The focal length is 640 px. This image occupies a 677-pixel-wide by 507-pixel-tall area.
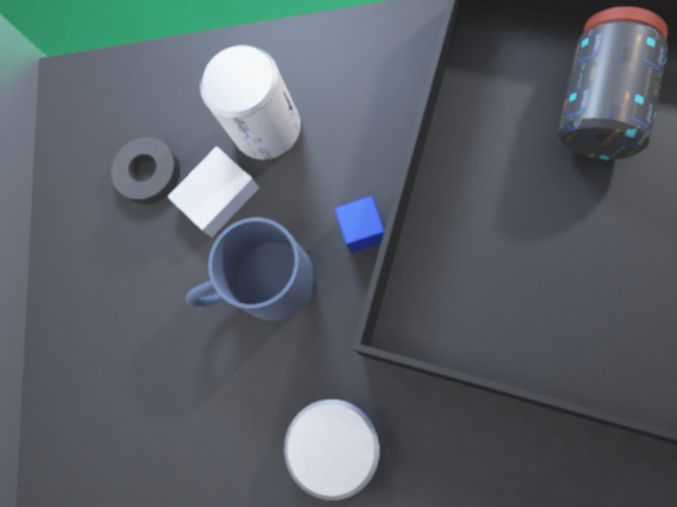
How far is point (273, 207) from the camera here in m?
0.668

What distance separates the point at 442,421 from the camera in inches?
23.38

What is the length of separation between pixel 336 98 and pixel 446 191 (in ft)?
0.521

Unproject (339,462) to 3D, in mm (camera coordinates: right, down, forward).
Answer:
(1, 183, 565)

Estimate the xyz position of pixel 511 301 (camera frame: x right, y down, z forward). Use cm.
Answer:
(16.3, 4.5, 60.7)

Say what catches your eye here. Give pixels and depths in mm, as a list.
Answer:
- can (332, 449): 568 mm
- box (213, 192): 650 mm
- block (360, 225): 610 mm

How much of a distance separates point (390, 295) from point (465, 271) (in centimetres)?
7.6

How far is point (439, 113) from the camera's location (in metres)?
0.663

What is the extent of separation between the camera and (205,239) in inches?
26.42

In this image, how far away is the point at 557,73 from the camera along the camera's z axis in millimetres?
654

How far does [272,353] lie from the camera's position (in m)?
0.632

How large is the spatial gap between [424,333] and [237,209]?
0.759ft

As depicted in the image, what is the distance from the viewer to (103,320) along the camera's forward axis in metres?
0.667

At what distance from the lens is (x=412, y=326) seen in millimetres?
615
